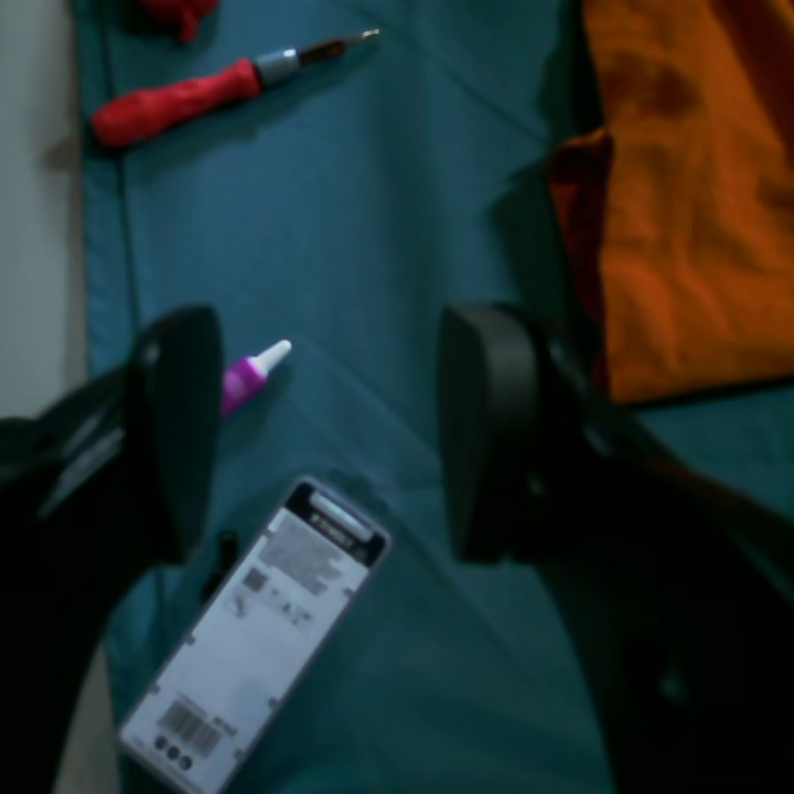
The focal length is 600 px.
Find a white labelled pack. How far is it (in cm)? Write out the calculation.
Pixel: (256, 651)
Edges: (204, 605), (303, 673)
Size in the image = √((303 − 204)² + (673 − 605)²) = 120 px
Physical size ≈ 4.8 cm
Depth = focal length × physical size / size in the image = 600 × 4.8 / 120 = 24.0 cm
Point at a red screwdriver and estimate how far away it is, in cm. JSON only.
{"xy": [217, 86], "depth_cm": 27.7}
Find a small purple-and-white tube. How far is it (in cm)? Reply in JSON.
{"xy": [253, 371], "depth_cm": 25.9}
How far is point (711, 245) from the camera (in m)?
0.251
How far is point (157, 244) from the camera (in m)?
0.285
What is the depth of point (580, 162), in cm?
26.8
